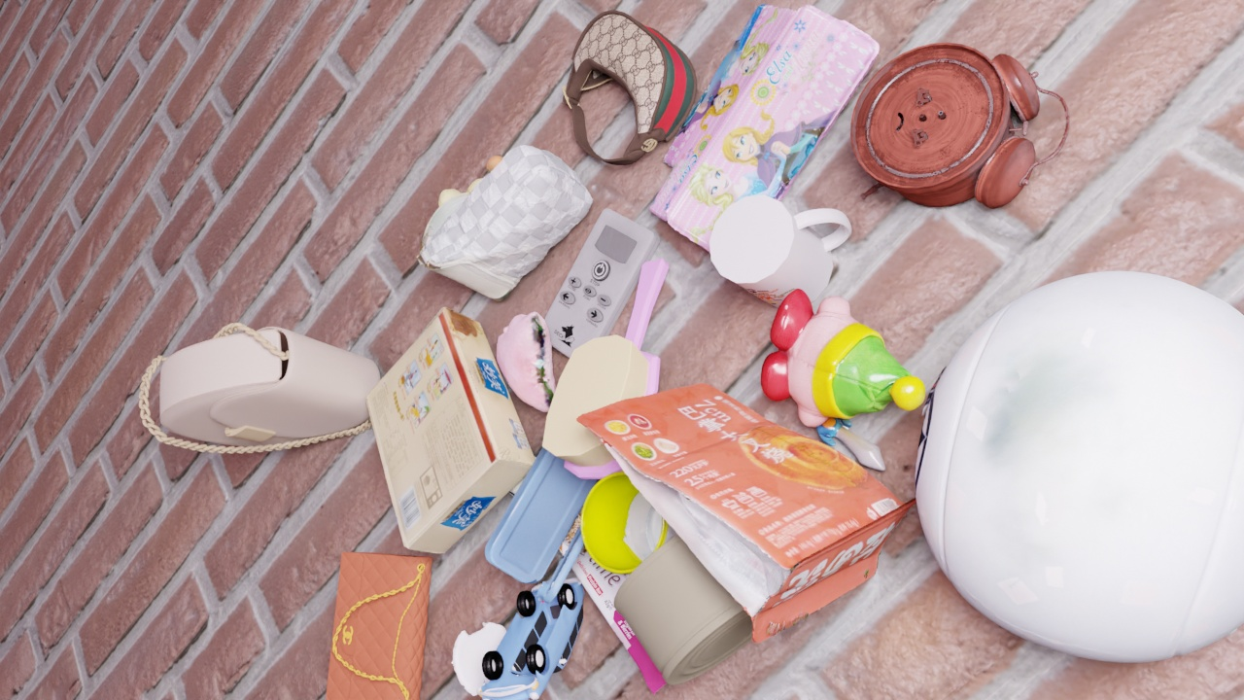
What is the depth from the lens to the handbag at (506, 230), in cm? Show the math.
Edge pixels: (559, 157), (443, 276)
Real span parallel to the image plane ≈ 17.3 cm
Apparent span = √((559 − 443)² + (276 − 157)²) = 166 px
Focal length ≈ 890 px
Depth = focal length × real span ÷ apparent span = 890 × 17.3 ÷ 166 = 92.8 cm
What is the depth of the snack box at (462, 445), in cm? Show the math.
Edge pixels: (445, 308), (432, 553)
Real span parallel to the image plane ≈ 25.6 cm
Apparent span = √((445 − 432)² + (553 − 308)²) = 245 px
Depth = focal length × real span ÷ apparent span = 890 × 25.6 ÷ 245 = 93.0 cm
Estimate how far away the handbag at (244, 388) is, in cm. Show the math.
Edge pixels: (142, 375), (373, 388)
Real span parallel to the image plane ≈ 26.2 cm
Apparent span = √((373 − 142)² + (388 − 375)²) = 231 px
Depth = focal length × real span ÷ apparent span = 890 × 26.2 ÷ 231 = 100.9 cm
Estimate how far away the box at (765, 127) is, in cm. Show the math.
Edge pixels: (831, 15), (688, 240)
Real span parallel to the image plane ≈ 24.5 cm
Apparent span = √((831 − 688)² + (240 − 15)²) = 267 px
Depth = focal length × real span ÷ apparent span = 890 × 24.5 ÷ 267 = 81.7 cm
